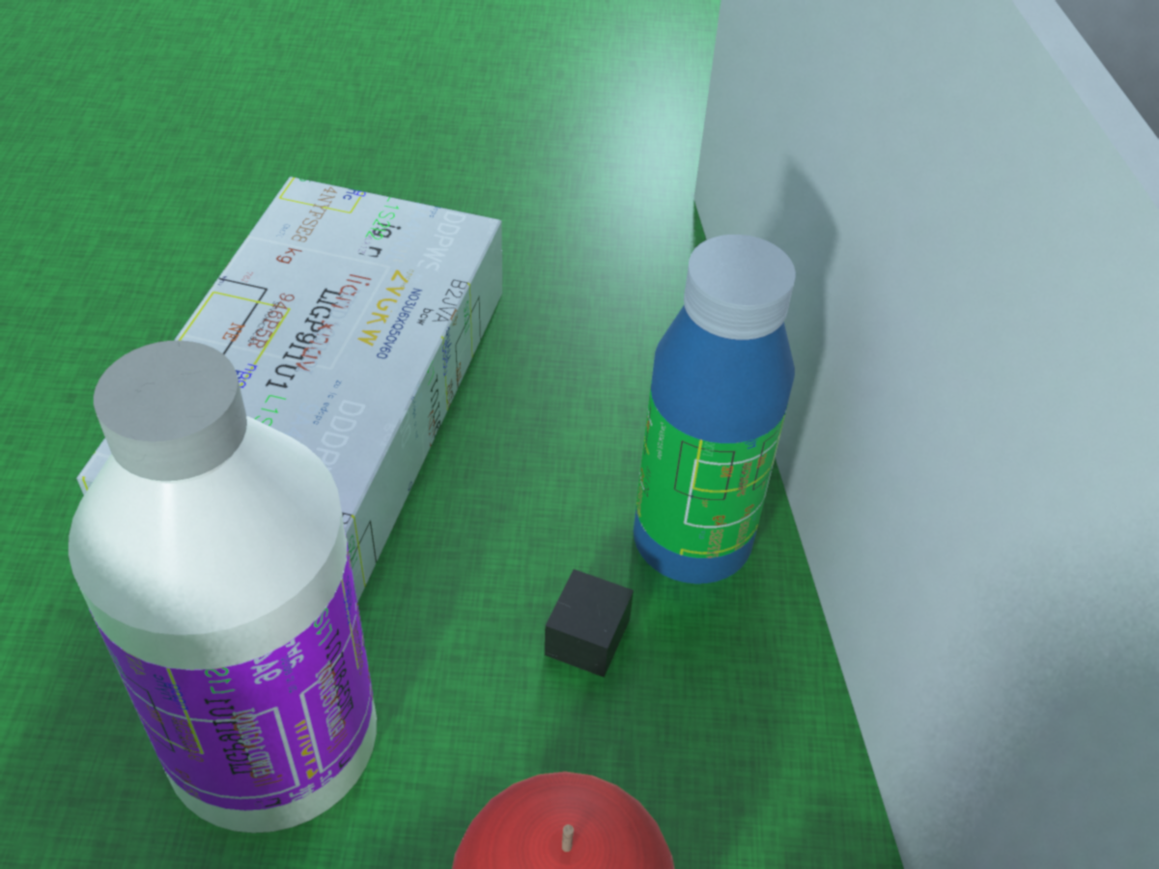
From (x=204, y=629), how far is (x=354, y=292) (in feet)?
0.66

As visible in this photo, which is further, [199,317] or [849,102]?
[199,317]

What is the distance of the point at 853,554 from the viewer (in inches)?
15.12

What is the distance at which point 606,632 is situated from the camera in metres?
0.39

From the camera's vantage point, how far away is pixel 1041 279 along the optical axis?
0.26m

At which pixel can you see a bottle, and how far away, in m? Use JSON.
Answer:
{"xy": [224, 593], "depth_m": 0.278}

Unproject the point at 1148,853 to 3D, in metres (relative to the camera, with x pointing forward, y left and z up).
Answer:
(0.231, -0.107, -0.079)

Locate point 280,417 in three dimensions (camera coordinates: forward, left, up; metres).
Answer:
(0.413, 0.100, 0.006)

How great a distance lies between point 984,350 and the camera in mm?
283

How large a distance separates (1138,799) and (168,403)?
210 mm

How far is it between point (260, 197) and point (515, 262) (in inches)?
4.80

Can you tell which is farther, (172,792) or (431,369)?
(431,369)

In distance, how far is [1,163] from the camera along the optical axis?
56.1 centimetres

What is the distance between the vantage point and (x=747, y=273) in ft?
1.13

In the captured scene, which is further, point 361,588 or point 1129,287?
point 361,588

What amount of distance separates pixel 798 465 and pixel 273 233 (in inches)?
8.60

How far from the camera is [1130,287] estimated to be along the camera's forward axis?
8.80 inches

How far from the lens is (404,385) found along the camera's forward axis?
0.42 metres
